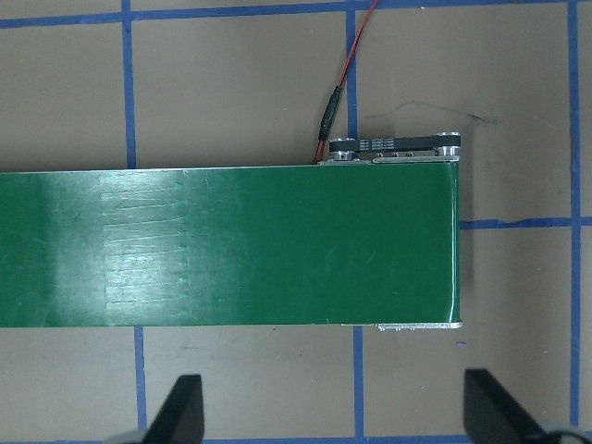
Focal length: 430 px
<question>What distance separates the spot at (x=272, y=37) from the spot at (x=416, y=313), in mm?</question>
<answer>I'd say 318 millimeters.</answer>
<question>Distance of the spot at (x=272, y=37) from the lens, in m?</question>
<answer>Around 0.453 meters.</answer>
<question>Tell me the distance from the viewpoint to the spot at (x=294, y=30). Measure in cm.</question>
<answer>It's roughly 45.2 centimeters from the lens.</answer>
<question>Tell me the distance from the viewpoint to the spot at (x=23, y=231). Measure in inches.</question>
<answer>Depth: 15.9 inches.</answer>
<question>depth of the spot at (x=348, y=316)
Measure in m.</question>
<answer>About 0.403 meters from the camera.</answer>
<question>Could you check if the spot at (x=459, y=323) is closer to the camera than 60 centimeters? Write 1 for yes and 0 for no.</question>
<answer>1</answer>
